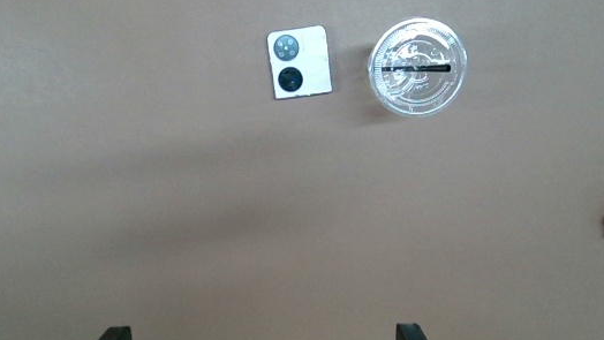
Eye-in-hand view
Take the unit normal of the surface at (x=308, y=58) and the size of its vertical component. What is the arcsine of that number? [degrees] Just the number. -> 90
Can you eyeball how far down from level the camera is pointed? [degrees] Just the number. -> 78
